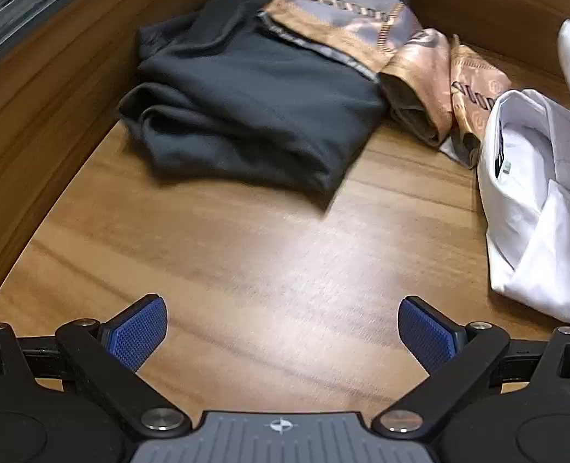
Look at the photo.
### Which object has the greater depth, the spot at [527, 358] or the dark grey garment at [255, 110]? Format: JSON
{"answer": "dark grey garment at [255, 110]"}

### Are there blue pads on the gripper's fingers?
Yes, on both fingers

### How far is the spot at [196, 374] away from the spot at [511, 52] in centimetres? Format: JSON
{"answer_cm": 49.7}

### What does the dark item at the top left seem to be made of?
Fabric

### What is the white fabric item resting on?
A brown wooden surface

